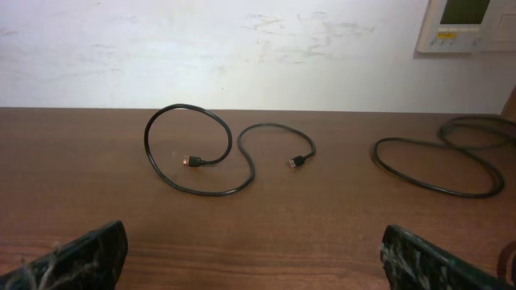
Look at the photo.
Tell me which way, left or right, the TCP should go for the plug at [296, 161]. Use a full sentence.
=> Measured against the claw, the plug at [296, 161] lies right.
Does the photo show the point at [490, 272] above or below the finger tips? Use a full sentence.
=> The point at [490, 272] appears below the finger tips in the photo.
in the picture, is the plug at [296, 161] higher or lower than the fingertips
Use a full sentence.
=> In the picture, the plug at [296, 161] appears higher than the fingertips.
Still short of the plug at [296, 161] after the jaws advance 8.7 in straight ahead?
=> yes
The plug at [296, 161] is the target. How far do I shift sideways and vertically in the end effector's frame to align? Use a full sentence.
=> The in-plane displacement from the gripper axis to the plug at [296, 161] amounts to 2.5 in right and 5.2 in down.
